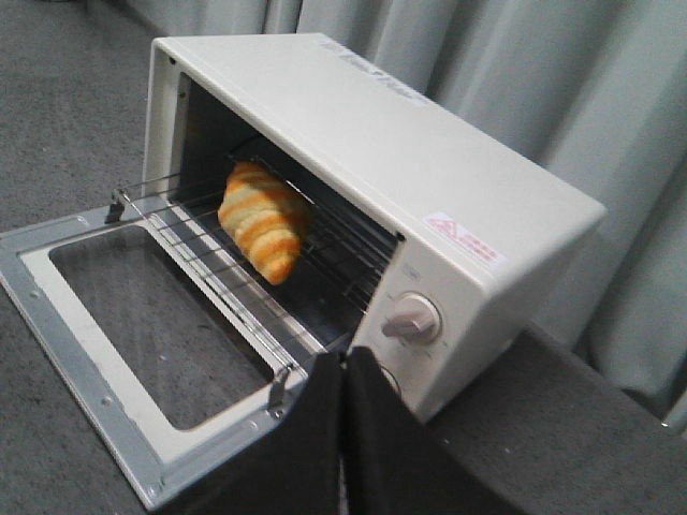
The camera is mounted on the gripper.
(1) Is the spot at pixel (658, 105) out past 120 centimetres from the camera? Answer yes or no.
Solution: no
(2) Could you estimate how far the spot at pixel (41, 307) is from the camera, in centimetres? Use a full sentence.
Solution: From the viewpoint of this photo, the spot at pixel (41, 307) is 40.5 centimetres away.
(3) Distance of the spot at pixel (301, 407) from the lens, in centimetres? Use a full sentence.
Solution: The spot at pixel (301, 407) has a depth from the camera of 8.7 centimetres.
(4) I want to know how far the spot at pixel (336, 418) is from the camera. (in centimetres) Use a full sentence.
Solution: Seen from the camera, the spot at pixel (336, 418) lies at a depth of 8.4 centimetres.
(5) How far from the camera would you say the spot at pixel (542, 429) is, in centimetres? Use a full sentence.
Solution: The estimated depth of the spot at pixel (542, 429) from the camera is 50.8 centimetres.
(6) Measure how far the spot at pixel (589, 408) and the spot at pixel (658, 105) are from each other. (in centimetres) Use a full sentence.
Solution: The real-world distance between the spot at pixel (589, 408) and the spot at pixel (658, 105) is approximately 30.7 centimetres.
